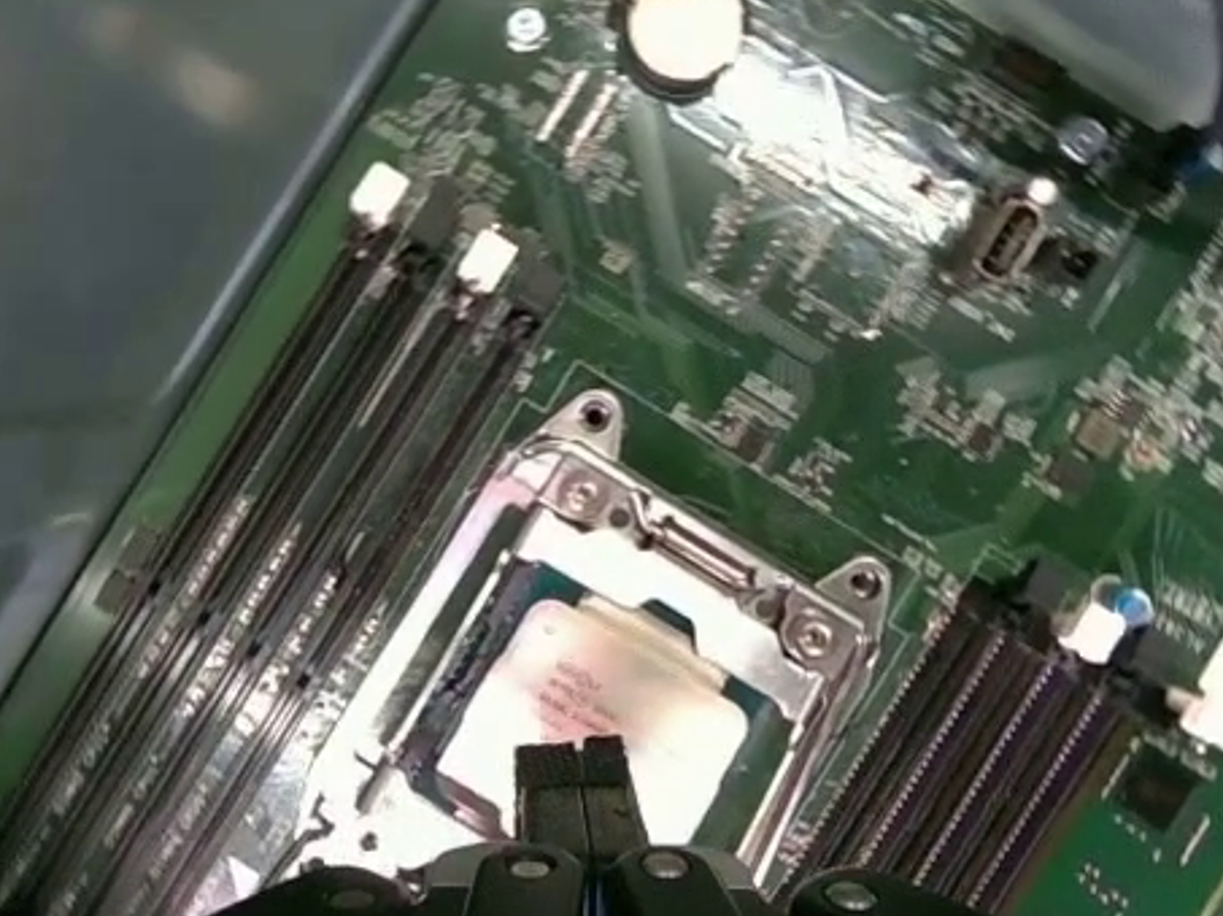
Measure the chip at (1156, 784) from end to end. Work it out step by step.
True size ≈ 1.1 cm
Edge pixels: (1137, 816), (1173, 759)
Size in pixels = √((1173 - 1137)² + (816 - 759)²) = 67 px
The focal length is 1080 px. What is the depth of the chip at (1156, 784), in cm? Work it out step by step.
Depth = focal length · true size / size in pixels = 1080 · 1.1 / 67 = 17.7 cm
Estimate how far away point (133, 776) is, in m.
0.188
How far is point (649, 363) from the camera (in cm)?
18.9
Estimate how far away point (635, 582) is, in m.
0.182
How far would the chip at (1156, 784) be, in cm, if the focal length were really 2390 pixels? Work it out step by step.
Depth = focal length · true size / size in pixels = 2390 · 1.1 / 67 = 39.2 cm
